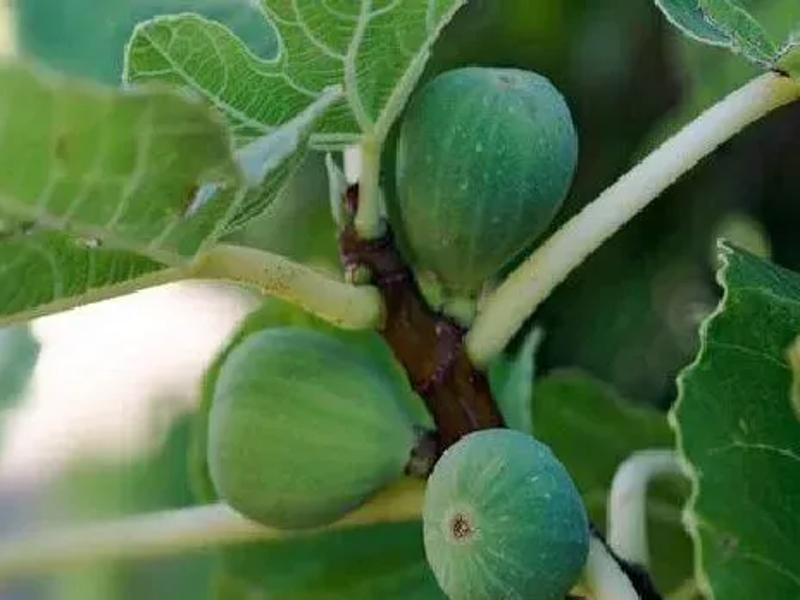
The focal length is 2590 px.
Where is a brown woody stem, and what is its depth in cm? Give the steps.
Position in the image: (421, 335)
Opposite edges: (345, 197), (476, 428)
Size in the image = √((476 − 345)² + (428 − 197)²) = 266 px
Real size ≈ 4.8 cm
Distance = focal length × real size ÷ size in the image = 2590 × 4.8 ÷ 266 = 46.7 cm
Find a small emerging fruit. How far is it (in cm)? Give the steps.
Position in the image: (481, 171)
Opposite edges: (443, 287), (518, 69)
Size in the image = √((518 − 443)² + (287 − 69)²) = 231 px
Real size ≈ 4.1 cm
Distance = focal length × real size ÷ size in the image = 2590 × 4.1 ÷ 231 = 46.0 cm
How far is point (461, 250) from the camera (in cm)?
46.8
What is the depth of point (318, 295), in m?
0.461
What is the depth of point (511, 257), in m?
0.478
